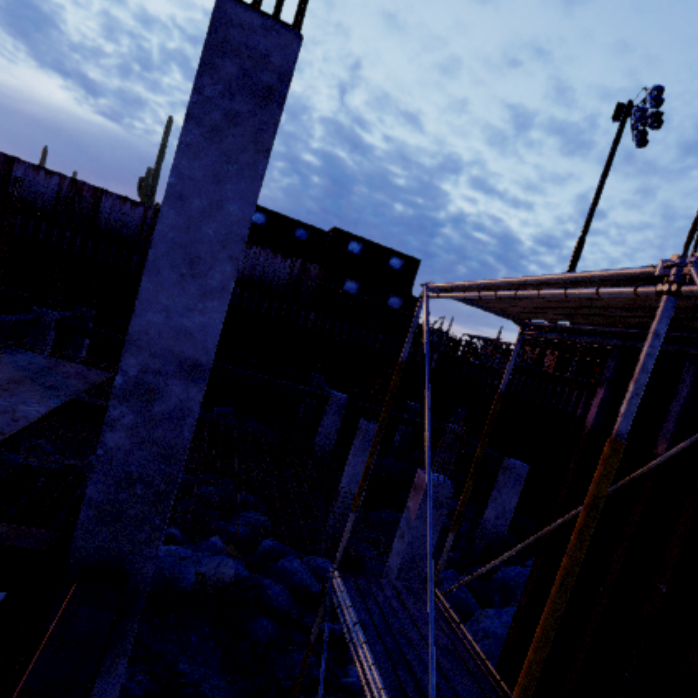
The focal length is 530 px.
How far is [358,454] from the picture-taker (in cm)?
1483

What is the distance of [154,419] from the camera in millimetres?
3988

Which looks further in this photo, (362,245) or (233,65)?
(362,245)

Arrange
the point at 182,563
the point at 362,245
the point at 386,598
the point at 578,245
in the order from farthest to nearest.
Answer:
the point at 362,245, the point at 578,245, the point at 182,563, the point at 386,598

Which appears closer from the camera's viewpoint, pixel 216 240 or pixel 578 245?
pixel 216 240

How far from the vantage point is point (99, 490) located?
155 inches

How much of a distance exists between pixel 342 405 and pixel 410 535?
33.0 feet

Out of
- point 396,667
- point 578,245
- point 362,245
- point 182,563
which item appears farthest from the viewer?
point 362,245

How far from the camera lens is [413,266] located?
35137 mm

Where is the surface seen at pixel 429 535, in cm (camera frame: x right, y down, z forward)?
(72, 166, 448)

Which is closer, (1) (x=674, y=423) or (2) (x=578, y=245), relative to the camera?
(1) (x=674, y=423)

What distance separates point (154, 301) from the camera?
3.93m

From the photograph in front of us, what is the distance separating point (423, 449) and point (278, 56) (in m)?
33.1

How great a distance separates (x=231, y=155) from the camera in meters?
3.97

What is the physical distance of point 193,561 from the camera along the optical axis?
9.78 m

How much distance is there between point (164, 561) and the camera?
982 cm

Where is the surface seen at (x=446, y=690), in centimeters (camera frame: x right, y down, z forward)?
(96, 339, 484)

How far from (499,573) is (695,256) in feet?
43.2

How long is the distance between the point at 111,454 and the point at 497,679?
14.8 ft

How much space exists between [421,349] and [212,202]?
2715 centimetres

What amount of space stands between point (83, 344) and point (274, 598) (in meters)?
15.8

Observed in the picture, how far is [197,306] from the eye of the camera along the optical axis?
13.1 ft

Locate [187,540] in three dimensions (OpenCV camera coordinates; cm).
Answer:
(-430, 515, 1387)
